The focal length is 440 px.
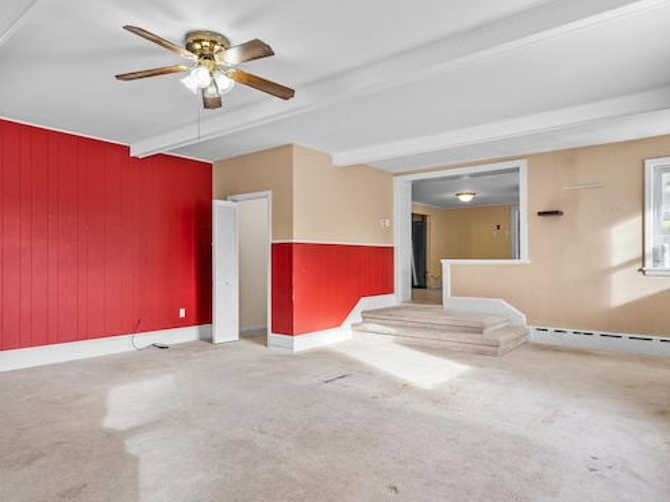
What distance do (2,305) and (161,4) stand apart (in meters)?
3.80

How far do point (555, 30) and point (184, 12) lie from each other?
2.26 meters

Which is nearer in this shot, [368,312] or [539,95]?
[539,95]

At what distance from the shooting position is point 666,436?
2.83 metres

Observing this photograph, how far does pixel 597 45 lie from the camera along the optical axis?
3182 mm

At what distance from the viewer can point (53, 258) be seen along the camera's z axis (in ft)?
16.7

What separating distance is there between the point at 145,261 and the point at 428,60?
4.51 metres

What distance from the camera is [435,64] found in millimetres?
3154

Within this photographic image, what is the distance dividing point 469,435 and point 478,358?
236 cm

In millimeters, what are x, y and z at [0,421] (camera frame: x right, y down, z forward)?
(-2422, 1240, 3192)

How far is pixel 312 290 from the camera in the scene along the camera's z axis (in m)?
5.95

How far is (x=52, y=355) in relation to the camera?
5019 mm

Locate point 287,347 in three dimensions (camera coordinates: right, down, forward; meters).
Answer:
(-0.62, 1.25, 5.67)

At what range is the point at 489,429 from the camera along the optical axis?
2963 mm

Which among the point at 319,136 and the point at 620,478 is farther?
the point at 319,136

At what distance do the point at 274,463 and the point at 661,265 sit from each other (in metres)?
5.28

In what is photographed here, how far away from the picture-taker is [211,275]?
6737 millimetres

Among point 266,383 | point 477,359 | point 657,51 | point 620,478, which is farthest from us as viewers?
point 477,359

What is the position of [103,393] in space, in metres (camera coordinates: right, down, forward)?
(-2.03, 1.25, 3.85)

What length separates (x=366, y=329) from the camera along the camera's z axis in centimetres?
652

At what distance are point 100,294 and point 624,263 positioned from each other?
6.56m

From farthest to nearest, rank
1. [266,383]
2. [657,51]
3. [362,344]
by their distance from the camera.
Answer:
[362,344] > [266,383] > [657,51]

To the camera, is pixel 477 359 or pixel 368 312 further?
pixel 368 312
